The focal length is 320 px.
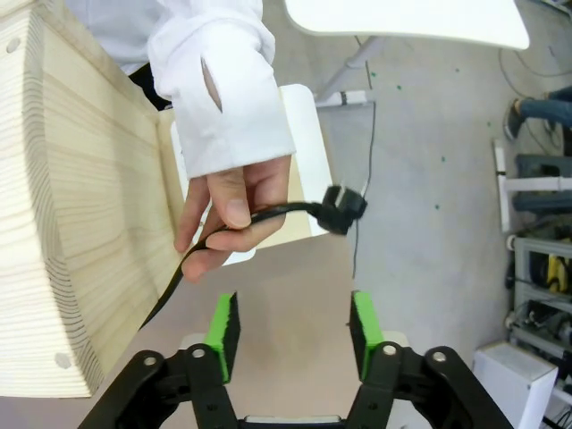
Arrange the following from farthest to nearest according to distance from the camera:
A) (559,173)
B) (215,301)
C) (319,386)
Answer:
(559,173)
(319,386)
(215,301)

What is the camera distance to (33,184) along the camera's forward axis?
0.336 feet

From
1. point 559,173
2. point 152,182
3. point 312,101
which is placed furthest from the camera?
point 559,173

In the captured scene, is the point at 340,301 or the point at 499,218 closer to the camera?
the point at 340,301

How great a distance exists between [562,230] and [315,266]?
1.856 metres

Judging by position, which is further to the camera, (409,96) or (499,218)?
(499,218)

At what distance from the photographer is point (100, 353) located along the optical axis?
0.130m

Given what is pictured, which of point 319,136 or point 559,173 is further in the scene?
point 559,173

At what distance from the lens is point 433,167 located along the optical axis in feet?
4.841

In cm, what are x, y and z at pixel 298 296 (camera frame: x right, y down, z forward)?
(1.7, 11.1, 47.3)

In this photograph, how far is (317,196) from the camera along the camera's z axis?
41.3 centimetres

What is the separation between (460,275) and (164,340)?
1561mm

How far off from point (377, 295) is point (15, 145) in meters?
1.519

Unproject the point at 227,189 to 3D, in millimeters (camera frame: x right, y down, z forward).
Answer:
(-36, -19, 194)

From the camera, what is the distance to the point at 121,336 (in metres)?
0.161

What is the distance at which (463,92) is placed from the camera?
1.490 metres

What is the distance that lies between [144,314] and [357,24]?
0.527 meters

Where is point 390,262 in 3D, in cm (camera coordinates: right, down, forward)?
(48.7, 19.2, 146.5)

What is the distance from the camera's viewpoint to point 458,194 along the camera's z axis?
1508 millimetres

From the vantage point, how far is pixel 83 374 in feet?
0.357

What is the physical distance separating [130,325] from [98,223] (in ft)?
0.217

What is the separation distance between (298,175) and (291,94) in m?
0.108

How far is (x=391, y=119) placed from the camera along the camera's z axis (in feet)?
4.680
